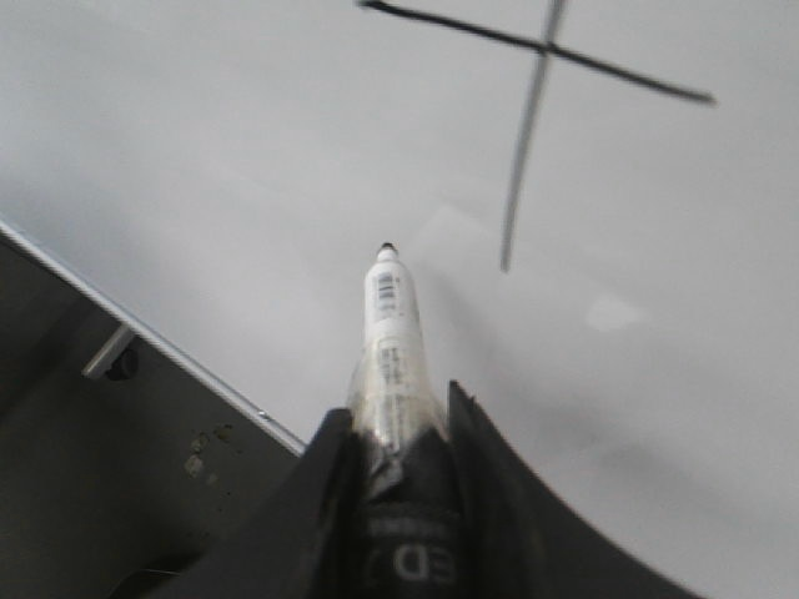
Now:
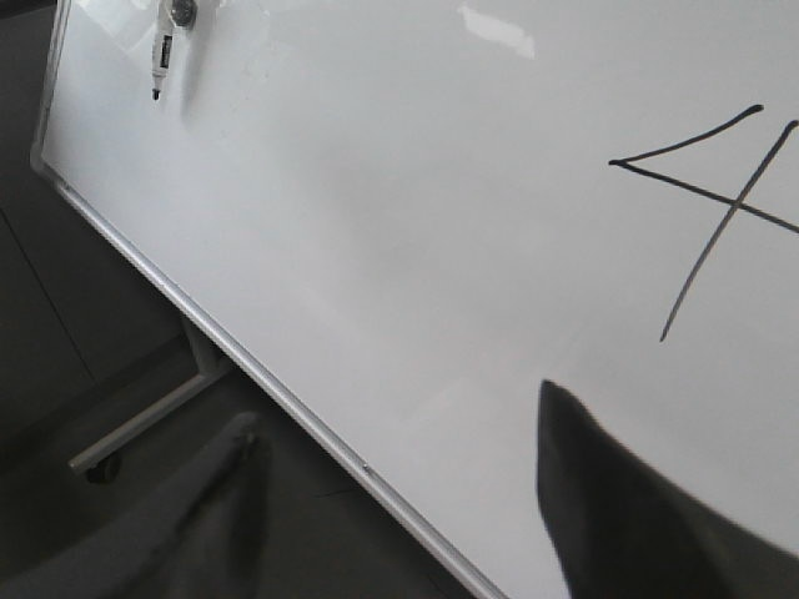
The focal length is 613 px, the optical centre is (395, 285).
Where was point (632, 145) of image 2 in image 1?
out of view
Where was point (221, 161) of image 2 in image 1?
out of view
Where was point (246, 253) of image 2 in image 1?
[59, 192]
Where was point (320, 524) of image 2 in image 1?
hidden
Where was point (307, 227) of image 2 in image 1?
[96, 154]
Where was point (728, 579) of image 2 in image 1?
on the gripper
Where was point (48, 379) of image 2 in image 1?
[29, 299]
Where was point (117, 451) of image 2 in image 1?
[128, 345]
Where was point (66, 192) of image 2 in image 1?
out of view
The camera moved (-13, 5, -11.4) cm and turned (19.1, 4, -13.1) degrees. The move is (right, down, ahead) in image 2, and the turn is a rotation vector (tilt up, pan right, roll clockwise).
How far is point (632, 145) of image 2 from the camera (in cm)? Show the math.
In image 1: out of view, so can't triangulate
Depth by eye ≈ 34.4 cm
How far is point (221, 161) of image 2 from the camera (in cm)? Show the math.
In image 1: out of view, so can't triangulate
Depth by eye ≈ 54.4 cm
